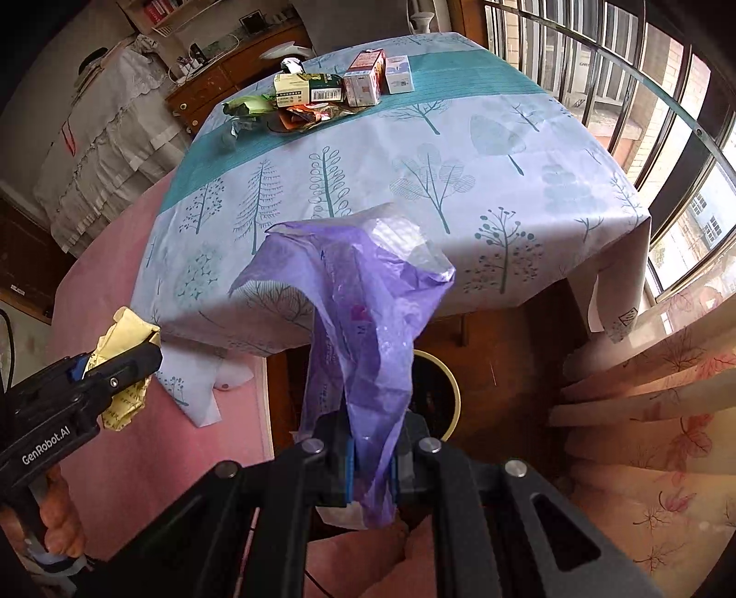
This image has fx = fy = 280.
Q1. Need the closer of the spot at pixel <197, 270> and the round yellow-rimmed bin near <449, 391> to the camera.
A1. The spot at pixel <197, 270>.

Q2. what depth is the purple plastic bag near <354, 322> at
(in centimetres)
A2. 9 centimetres.

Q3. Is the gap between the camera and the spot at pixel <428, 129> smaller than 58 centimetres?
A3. Yes.

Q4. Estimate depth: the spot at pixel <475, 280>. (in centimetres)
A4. 25 centimetres.

